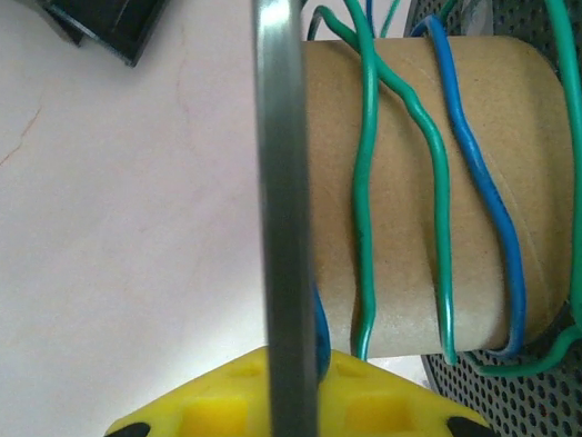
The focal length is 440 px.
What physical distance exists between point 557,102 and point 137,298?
303 millimetres

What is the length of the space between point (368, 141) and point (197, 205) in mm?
259

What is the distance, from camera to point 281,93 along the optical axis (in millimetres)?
40

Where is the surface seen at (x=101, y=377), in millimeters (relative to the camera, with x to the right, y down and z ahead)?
(-140, 117, 323)

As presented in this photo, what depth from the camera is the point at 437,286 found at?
10.0cm

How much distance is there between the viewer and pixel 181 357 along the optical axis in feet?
1.084

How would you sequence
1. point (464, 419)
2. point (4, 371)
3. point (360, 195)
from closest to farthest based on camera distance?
point (464, 419) → point (360, 195) → point (4, 371)

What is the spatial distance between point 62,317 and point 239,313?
0.425ft

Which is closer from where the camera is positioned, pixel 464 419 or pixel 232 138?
pixel 464 419

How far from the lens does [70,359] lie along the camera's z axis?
1.054 feet

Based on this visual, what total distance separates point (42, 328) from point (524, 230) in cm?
33.3

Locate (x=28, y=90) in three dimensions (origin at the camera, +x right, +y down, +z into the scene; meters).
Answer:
(-0.196, -0.095, 0.323)

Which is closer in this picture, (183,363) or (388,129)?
(388,129)

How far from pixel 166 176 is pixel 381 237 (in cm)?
26.4

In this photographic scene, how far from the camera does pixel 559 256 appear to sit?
94 millimetres

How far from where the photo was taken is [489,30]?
116mm

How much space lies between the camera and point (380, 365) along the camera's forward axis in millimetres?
347

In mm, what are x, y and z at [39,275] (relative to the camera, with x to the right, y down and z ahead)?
(-185, 42, 320)

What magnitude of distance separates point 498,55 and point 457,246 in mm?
46

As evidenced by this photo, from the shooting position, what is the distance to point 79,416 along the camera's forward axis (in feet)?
1.053

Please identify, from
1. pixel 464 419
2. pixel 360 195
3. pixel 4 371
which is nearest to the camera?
pixel 464 419

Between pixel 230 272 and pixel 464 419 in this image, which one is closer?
pixel 464 419

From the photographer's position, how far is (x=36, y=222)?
0.321 meters
